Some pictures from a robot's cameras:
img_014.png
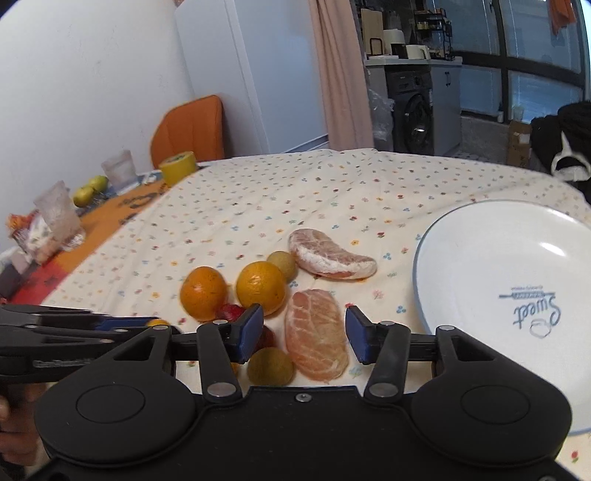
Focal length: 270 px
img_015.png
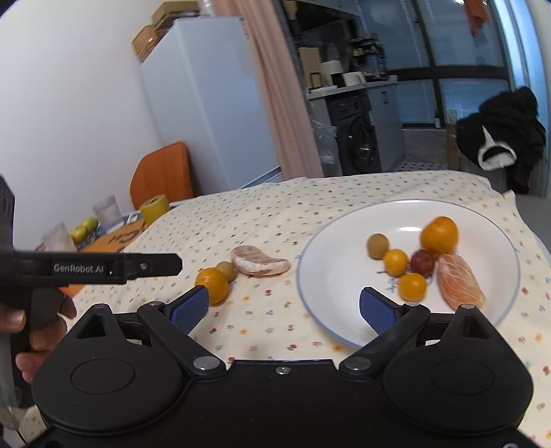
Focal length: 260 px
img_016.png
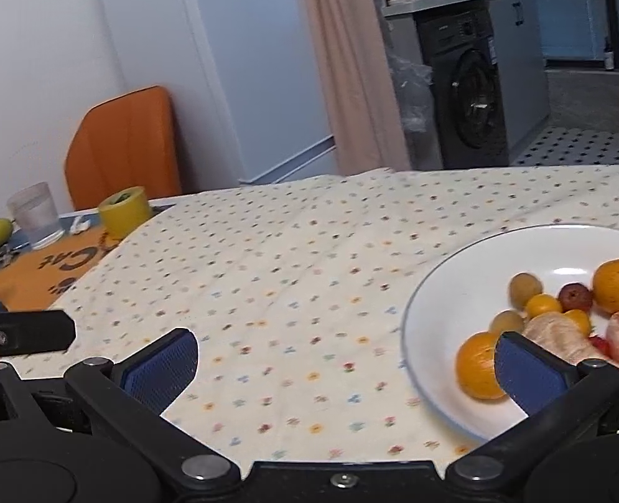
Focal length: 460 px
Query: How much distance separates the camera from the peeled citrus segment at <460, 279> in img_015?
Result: 172mm
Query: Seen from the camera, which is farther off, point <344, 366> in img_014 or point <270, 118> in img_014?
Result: point <270, 118> in img_014
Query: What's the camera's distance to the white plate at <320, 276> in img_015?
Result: 237mm
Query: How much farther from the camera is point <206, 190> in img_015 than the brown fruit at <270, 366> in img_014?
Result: 1076mm
